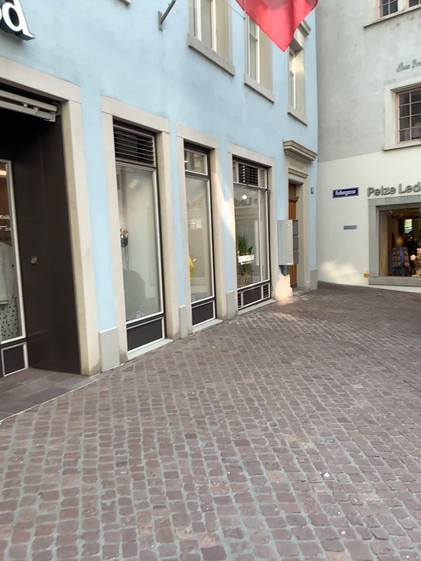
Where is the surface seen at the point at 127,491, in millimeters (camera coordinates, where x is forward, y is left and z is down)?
(2506, 452, 1139)

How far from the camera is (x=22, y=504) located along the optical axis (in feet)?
7.77

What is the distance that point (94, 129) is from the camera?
4660 mm

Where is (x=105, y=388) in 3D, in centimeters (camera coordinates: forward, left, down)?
(418, 95, 98)

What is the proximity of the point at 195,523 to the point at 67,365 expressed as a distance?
2730mm

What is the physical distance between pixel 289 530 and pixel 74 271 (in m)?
3.07

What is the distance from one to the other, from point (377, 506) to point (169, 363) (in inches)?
111

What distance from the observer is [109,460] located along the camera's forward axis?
283 centimetres

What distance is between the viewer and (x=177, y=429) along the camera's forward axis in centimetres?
331

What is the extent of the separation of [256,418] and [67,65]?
353 centimetres

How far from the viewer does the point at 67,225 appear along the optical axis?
14.6 feet

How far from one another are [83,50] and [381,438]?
14.0 feet

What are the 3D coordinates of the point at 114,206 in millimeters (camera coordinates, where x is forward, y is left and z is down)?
(4910, 1024, -767)

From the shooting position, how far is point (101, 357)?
15.5ft

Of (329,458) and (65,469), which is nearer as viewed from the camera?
(65,469)

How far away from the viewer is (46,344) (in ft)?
15.5

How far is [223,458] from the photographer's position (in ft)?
9.55

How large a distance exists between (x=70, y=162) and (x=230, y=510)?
3.36 metres

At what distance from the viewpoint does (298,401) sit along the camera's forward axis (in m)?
3.95
